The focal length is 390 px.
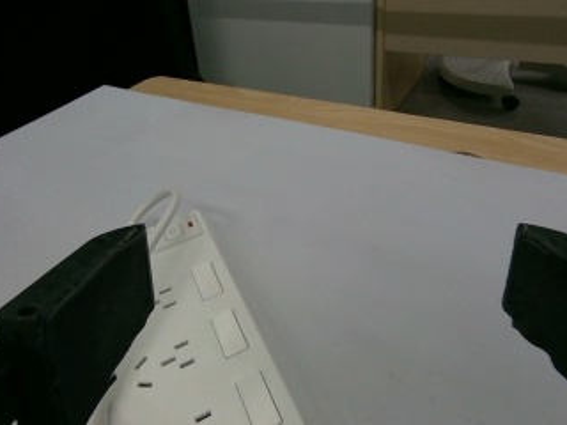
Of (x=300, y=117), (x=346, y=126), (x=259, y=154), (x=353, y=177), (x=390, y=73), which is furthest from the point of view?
(x=390, y=73)

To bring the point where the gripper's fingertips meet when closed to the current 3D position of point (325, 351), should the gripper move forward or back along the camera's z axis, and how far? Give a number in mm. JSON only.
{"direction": "forward", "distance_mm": 116}

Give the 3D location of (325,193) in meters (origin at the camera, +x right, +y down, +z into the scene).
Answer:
(0.037, -0.016, 0.341)

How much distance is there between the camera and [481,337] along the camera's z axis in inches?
8.65

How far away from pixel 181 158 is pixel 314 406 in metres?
0.297

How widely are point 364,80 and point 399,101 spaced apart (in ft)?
1.076

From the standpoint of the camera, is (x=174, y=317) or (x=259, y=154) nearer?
(x=174, y=317)

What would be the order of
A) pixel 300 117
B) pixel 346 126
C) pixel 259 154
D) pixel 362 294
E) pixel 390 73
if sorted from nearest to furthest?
1. pixel 362 294
2. pixel 259 154
3. pixel 346 126
4. pixel 300 117
5. pixel 390 73

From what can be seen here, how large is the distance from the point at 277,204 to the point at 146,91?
1.381 ft

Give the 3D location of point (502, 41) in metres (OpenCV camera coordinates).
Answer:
(0.700, -0.547, 1.205)

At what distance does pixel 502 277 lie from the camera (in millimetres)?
249

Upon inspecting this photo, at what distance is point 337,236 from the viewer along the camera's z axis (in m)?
0.299

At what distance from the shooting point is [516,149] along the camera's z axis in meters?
0.385

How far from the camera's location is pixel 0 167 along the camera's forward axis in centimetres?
46.1

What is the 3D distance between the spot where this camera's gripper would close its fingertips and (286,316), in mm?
151

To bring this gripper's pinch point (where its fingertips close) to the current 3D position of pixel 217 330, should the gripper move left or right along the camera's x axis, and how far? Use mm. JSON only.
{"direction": "left", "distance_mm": 49}

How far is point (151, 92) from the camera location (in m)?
0.627

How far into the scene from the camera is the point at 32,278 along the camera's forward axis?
30.9 centimetres

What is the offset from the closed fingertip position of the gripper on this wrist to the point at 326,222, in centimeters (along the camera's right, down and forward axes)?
(2.4, 0.2, 20.1)

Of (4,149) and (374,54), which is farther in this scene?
(374,54)

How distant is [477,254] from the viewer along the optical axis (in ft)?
0.872

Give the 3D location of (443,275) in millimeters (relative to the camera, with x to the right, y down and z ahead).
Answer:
(108, 42, 256)

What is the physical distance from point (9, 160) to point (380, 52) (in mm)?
1261

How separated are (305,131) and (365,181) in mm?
114

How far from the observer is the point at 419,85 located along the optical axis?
6.088ft

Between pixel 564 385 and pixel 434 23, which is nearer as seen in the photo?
pixel 564 385

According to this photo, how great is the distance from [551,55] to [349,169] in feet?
3.918
